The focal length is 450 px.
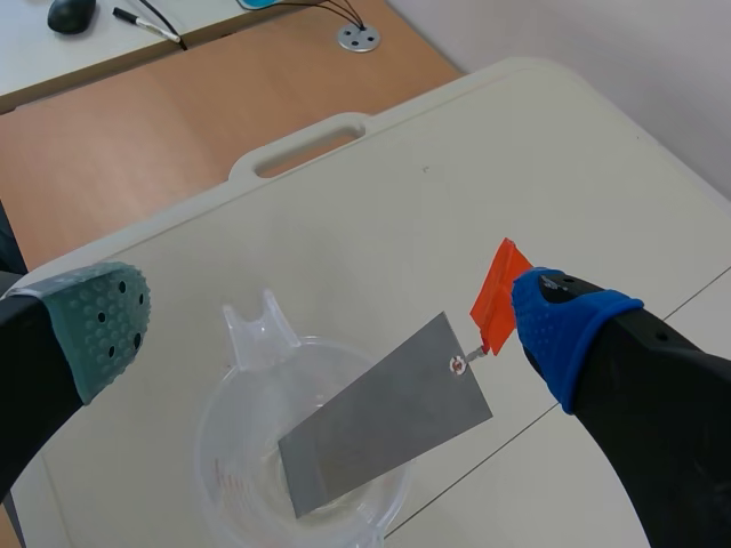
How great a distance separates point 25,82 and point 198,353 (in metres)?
0.653

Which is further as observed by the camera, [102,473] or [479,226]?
[479,226]

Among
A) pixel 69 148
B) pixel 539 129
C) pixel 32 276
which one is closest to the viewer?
pixel 32 276

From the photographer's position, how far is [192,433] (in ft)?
0.887

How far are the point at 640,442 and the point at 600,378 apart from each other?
13 mm

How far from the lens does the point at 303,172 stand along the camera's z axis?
0.361 m

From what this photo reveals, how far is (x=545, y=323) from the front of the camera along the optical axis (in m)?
0.100

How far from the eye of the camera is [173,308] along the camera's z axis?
11.98 inches

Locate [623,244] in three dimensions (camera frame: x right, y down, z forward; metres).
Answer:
(0.196, -0.021, 0.346)

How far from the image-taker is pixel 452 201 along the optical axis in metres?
0.358

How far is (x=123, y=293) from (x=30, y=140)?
715mm

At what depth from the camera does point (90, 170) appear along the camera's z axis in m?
0.617

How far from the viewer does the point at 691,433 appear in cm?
6.6

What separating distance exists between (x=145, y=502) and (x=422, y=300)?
21.0 cm

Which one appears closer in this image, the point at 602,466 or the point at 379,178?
the point at 602,466

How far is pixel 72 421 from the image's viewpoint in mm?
269

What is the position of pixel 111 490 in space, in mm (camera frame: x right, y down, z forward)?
(-150, 126, 254)

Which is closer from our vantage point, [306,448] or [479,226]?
[306,448]

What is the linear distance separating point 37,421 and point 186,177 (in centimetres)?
59.8

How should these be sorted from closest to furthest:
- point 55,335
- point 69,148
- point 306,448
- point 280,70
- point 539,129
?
point 55,335 → point 306,448 → point 539,129 → point 69,148 → point 280,70

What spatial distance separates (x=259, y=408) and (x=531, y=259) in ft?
0.726

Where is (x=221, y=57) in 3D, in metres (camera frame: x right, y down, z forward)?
(-0.250, -0.353, 0.732)

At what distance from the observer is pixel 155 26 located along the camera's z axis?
73.3 centimetres
